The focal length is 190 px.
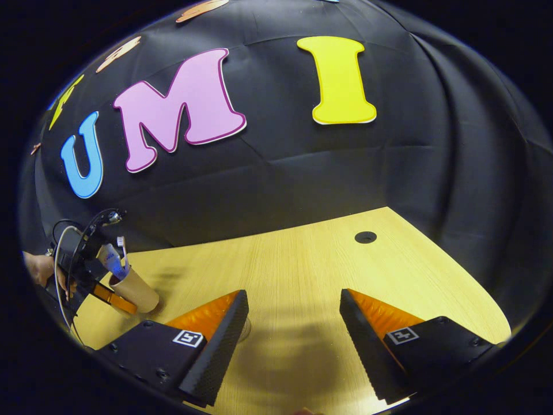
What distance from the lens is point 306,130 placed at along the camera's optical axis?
39.1cm

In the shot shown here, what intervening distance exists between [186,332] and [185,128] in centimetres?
46.2

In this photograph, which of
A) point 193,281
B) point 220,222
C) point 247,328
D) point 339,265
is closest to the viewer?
point 247,328

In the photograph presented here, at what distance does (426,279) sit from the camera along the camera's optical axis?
223 millimetres

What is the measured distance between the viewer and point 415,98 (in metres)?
0.326

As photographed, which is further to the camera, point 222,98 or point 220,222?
point 220,222

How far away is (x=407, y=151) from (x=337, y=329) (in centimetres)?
51.1

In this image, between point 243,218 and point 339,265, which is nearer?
point 339,265

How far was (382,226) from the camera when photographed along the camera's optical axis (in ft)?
1.364

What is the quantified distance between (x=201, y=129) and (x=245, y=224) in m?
0.310

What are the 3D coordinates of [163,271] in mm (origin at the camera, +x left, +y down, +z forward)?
(354, 220, 465)

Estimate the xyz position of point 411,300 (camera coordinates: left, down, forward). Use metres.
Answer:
(-0.216, 0.169, 0.201)

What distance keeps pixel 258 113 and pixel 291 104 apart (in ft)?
0.261

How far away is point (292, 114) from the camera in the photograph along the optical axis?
373 millimetres

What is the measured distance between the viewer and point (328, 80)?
12.96 inches

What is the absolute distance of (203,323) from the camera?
0.088 m

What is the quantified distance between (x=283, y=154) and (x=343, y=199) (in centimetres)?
21.0

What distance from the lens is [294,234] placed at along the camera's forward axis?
1.597 feet

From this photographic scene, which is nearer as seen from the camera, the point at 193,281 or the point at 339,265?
the point at 339,265

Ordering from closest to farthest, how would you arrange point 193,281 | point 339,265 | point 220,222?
point 339,265 → point 193,281 → point 220,222

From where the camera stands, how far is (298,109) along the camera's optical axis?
368 mm

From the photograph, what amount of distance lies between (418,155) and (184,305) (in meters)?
0.766

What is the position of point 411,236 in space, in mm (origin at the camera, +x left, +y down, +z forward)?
(-317, 76, 347)
